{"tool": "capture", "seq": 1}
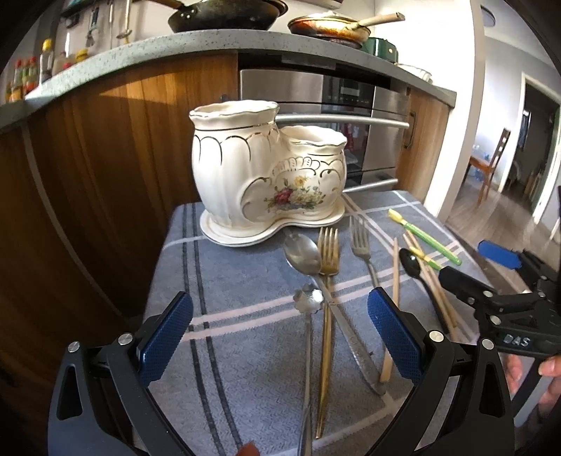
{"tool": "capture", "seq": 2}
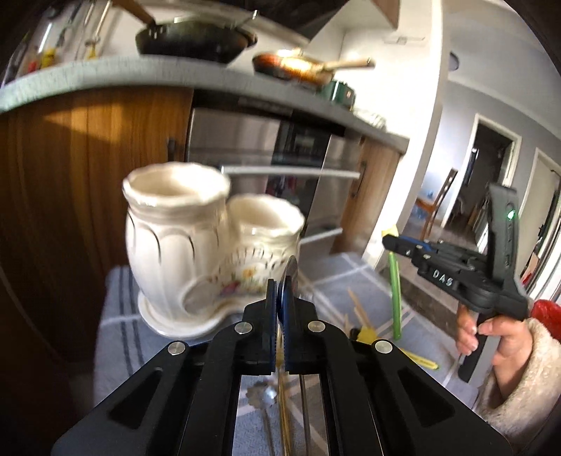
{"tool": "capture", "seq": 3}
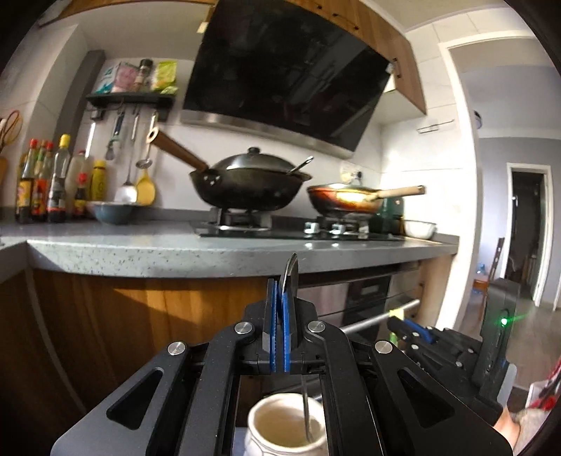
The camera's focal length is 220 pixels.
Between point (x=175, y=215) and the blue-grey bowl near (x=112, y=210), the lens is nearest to the blue-grey bowl near (x=112, y=210).
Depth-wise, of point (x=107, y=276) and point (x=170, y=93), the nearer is point (x=107, y=276).
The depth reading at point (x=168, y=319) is 30.7 cm.
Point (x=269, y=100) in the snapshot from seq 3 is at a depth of 77.8 cm.
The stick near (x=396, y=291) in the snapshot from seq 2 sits 21.6 cm from the camera.
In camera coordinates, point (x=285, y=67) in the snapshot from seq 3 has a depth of 68.3 cm.
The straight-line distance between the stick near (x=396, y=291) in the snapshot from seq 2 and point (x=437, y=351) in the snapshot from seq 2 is 14.4 cm.
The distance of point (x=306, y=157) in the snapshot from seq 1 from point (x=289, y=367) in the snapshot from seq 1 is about 19.1 cm.
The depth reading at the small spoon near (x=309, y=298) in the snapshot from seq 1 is 19.6 cm.
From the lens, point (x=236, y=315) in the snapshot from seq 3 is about 36.3 cm away.
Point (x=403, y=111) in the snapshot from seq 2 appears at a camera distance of 87.2 cm.
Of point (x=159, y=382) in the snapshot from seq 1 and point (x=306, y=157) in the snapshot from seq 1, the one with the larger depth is point (x=306, y=157) in the snapshot from seq 1.
